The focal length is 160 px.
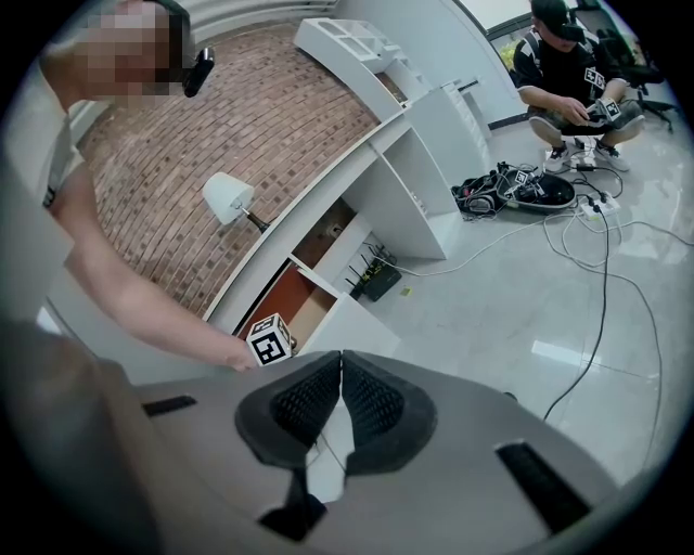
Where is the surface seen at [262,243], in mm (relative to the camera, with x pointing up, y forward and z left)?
(79, 398, 214)

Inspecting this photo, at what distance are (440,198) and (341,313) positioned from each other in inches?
39.98

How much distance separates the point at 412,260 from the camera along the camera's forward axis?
1041 mm

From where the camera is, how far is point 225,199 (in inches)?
21.68

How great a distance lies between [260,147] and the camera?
81.3 centimetres

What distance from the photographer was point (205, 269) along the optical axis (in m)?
0.772

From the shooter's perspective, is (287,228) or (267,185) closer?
(287,228)

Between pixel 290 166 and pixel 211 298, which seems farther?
pixel 290 166

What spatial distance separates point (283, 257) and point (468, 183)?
4.612ft

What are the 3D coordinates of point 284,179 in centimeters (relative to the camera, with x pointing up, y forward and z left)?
(59.4, 91.7, 38.0)

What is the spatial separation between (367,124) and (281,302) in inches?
62.38

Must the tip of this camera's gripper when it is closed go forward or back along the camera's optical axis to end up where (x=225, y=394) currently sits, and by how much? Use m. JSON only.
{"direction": "back", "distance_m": 0.062}

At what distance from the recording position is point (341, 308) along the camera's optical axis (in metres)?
0.255

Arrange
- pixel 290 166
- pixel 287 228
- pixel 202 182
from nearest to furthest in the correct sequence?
pixel 287 228 → pixel 202 182 → pixel 290 166

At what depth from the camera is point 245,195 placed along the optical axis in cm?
63.4

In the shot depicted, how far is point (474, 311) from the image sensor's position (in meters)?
0.579

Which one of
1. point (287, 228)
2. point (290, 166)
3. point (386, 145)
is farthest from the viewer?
point (290, 166)

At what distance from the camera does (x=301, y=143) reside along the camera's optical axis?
3.037 feet

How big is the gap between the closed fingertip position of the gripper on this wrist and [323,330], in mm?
145

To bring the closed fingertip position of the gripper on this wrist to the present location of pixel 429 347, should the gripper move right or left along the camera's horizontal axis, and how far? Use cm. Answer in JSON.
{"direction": "right", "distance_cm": 37.2}

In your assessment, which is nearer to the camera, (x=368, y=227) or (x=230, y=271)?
(x=230, y=271)

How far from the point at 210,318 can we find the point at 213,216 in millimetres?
714

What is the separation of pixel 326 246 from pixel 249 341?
34.39 inches

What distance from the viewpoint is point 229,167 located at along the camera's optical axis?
75.0 centimetres

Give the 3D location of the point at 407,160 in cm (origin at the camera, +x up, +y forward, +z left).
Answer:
(65.5, 81.0, -35.9)

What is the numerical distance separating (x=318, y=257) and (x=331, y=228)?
0.706 feet

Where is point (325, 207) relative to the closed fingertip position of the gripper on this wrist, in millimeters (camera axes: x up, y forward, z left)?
(266, 397, 55)
